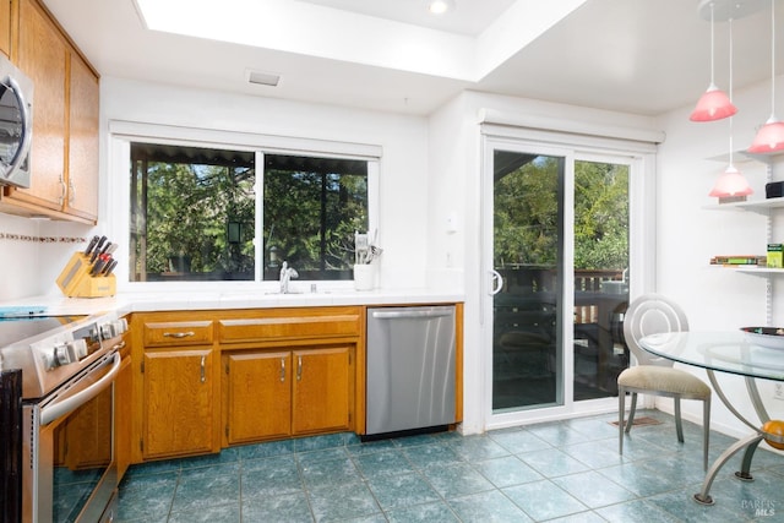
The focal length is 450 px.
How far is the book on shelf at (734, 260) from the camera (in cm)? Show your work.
Opposite edges: (709, 260), (766, 261)
Real size ≈ 33.5 cm
Apparent size = √((766 - 709)² + (261 - 260)²) = 57 px
Distance = focal length × real size / apparent size = 450 × 33.5 / 57 = 264.5 cm
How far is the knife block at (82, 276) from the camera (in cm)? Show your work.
Opposite edges: (56, 280), (116, 280)
Real size ≈ 33.9 cm
Apparent size = 116 - 56 = 60 px
Distance = focal length × real size / apparent size = 450 × 33.9 / 60 = 254.2 cm
